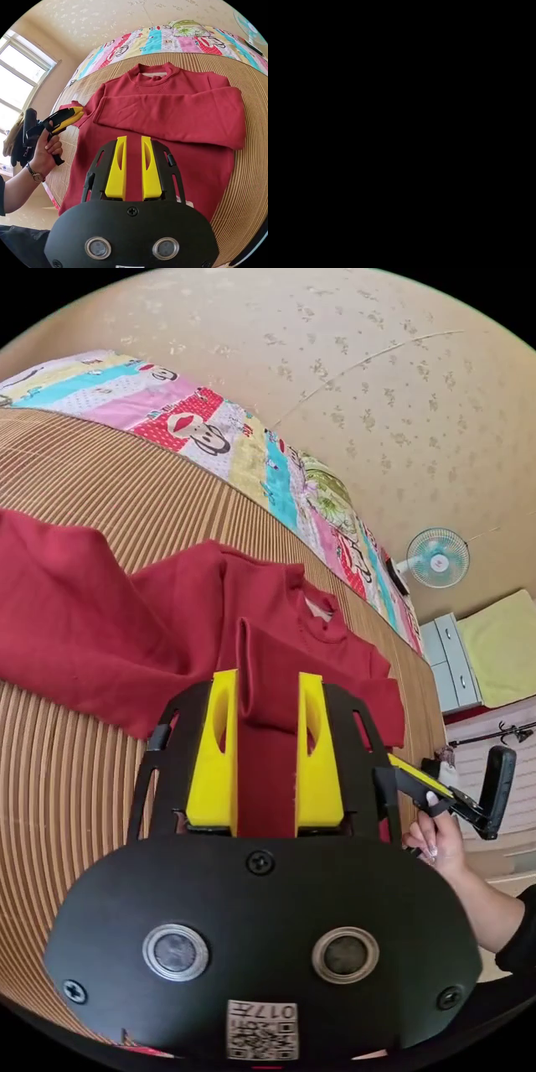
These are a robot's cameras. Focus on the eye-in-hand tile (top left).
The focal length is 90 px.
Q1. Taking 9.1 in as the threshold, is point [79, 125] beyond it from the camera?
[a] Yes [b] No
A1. a

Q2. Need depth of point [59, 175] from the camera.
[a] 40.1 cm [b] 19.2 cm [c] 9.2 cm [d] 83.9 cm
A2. a

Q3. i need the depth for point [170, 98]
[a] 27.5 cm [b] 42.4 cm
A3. a

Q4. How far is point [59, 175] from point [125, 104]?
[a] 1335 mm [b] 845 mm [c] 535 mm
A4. c

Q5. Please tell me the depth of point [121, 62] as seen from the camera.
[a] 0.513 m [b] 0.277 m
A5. a

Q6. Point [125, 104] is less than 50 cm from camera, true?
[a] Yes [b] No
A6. a

